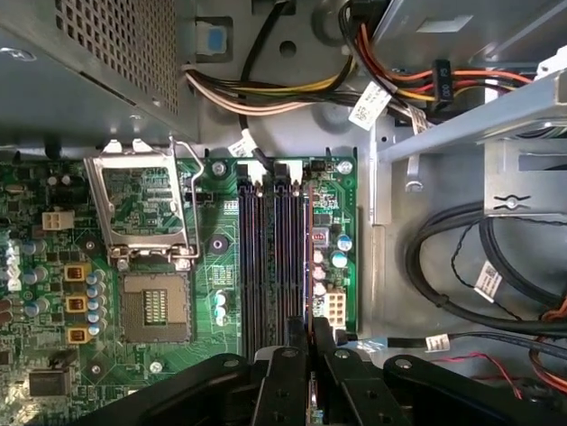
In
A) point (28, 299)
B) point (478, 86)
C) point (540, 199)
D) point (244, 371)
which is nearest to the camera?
point (244, 371)

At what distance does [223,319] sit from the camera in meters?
0.210

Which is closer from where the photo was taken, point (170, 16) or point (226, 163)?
point (170, 16)

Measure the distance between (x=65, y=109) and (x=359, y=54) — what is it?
0.388ft

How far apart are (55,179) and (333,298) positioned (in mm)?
167

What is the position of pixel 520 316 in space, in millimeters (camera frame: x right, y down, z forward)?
(147, 64, 218)

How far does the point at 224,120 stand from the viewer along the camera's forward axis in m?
0.213

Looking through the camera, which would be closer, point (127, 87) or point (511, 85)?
point (127, 87)

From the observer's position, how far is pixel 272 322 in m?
0.204

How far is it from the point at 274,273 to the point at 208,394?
109 mm

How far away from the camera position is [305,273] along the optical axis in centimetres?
20.0

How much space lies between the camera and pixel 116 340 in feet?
0.691

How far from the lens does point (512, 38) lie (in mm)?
162

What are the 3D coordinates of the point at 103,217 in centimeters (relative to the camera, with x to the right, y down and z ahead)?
(-9.9, 0.2, 19.4)

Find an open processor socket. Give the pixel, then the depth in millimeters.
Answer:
(152, 224), 207 millimeters

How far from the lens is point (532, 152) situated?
6.40 inches

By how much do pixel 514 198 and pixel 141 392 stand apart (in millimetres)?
169

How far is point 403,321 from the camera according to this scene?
226 millimetres
